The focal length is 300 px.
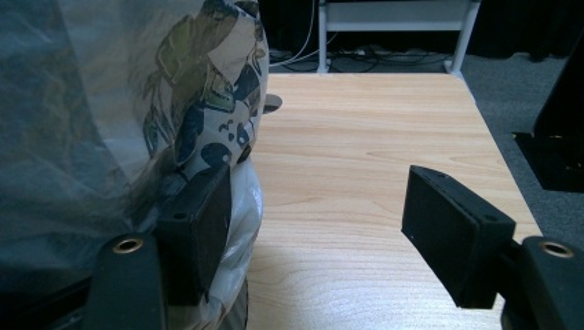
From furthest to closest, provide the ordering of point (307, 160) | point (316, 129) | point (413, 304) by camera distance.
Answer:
point (316, 129), point (307, 160), point (413, 304)

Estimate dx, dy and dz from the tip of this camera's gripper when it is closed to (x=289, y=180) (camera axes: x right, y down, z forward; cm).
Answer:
(-1.0, 0.8, 16.1)

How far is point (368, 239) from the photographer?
221mm

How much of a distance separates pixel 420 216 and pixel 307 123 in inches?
10.09

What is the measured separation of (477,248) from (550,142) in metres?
1.456

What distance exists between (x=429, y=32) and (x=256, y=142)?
6.081ft

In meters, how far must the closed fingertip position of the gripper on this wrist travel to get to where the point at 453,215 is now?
0.050

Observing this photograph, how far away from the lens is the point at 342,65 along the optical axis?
1.840 meters

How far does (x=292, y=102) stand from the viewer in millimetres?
375

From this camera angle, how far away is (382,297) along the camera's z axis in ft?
0.621

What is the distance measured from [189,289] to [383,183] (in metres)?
0.219

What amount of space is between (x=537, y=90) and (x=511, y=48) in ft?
1.226

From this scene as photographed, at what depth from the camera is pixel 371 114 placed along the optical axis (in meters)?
0.339

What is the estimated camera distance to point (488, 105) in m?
1.412

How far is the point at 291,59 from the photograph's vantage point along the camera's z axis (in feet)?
6.333

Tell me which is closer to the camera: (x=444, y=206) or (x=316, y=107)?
(x=444, y=206)

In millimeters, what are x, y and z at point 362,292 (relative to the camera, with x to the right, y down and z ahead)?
(46, 82, 193)

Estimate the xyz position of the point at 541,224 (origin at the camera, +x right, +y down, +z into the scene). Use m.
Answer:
(0.778, 0.186, 0.922)

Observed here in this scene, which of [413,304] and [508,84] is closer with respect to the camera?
[413,304]

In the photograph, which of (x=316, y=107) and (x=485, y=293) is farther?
(x=316, y=107)

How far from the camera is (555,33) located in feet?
5.259

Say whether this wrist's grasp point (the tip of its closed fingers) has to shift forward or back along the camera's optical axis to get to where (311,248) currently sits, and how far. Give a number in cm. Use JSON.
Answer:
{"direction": "forward", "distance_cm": 10.8}

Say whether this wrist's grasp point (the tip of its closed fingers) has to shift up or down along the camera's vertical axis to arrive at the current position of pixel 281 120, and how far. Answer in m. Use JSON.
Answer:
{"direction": "up", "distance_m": 0.058}

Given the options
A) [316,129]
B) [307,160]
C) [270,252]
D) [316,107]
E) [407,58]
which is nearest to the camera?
[270,252]

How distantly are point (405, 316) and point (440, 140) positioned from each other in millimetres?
183

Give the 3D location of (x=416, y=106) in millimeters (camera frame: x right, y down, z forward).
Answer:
(145, -68, 345)

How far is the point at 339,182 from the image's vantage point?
0.267 metres
